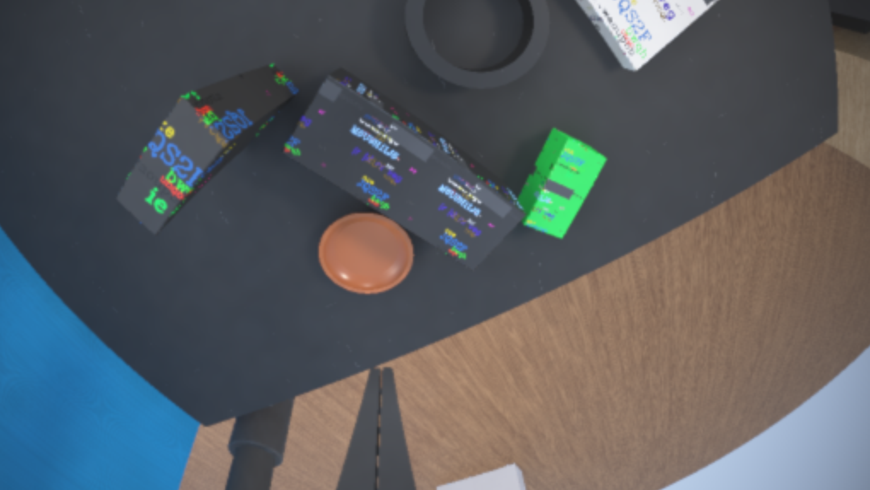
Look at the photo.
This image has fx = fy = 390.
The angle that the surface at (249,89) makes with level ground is 90 deg.
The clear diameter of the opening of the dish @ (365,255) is 0.07m.
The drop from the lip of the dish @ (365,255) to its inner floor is 0.01m.
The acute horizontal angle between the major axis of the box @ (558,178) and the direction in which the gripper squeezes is 69 deg.
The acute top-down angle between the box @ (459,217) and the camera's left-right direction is 38 deg.
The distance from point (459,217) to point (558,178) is 0.09m.
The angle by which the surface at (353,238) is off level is 0 deg.
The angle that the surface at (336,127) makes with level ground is 0 deg.
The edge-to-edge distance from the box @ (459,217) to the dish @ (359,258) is 0.02m.
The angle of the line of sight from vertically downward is 31 deg.
